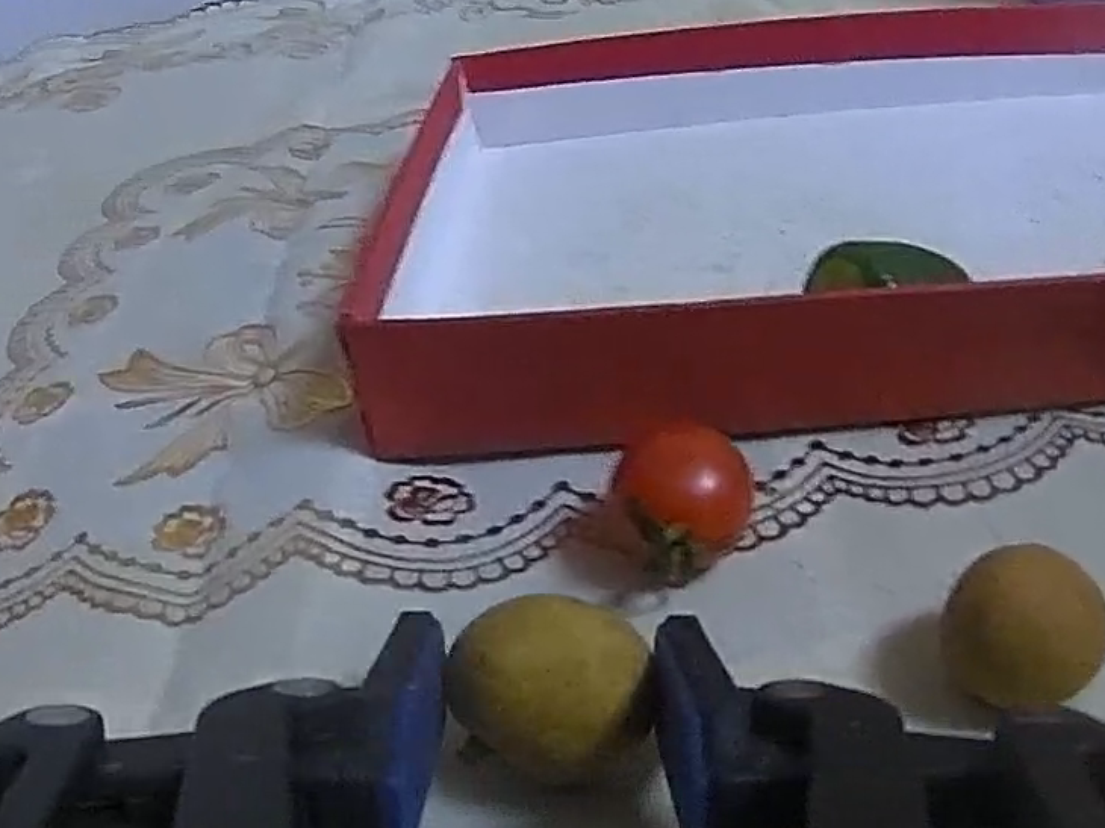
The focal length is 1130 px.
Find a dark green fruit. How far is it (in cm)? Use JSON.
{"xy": [880, 265], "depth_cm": 22.3}
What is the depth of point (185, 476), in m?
0.24
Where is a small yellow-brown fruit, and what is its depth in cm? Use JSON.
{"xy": [548, 687], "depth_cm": 14.2}
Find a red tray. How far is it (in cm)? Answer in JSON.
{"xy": [889, 368], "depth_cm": 21.8}
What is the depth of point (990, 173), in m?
0.32
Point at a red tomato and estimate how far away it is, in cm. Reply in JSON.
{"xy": [680, 486], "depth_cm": 19.1}
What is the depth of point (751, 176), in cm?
34.0
